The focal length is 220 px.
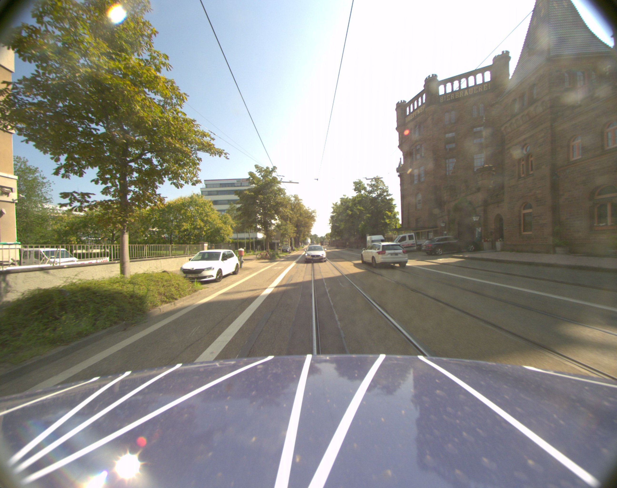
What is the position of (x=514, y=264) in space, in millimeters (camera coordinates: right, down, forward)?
(11105, 991, 11730)

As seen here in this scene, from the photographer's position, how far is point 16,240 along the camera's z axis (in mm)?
13200

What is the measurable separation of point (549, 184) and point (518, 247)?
14.7ft

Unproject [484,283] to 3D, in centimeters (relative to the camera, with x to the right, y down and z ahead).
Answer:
(643, 136, 797)

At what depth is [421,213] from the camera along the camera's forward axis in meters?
31.7

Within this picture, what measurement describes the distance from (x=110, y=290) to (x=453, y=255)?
21617 mm

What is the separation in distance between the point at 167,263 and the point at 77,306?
9911 millimetres

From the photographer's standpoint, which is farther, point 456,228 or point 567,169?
point 456,228

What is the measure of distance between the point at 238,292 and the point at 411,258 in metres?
8.17

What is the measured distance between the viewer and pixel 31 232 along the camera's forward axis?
1102 inches

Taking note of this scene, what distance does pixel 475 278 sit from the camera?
914cm

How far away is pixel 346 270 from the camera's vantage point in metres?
12.8

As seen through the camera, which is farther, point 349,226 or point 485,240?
point 349,226

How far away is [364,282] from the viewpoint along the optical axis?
8.82 meters

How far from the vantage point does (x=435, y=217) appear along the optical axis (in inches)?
1158

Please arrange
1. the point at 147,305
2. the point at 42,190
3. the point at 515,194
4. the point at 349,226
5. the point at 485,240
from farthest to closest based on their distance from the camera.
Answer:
1. the point at 349,226
2. the point at 42,190
3. the point at 485,240
4. the point at 515,194
5. the point at 147,305

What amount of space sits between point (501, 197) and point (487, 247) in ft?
14.0

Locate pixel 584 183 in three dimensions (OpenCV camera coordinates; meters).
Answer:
(15.03, -3.47, 11.88)

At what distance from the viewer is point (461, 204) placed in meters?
23.2

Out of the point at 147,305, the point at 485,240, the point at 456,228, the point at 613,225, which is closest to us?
the point at 147,305

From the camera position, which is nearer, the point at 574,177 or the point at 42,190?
the point at 574,177

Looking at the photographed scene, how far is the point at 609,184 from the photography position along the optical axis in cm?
1088

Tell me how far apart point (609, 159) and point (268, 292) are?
17838 mm
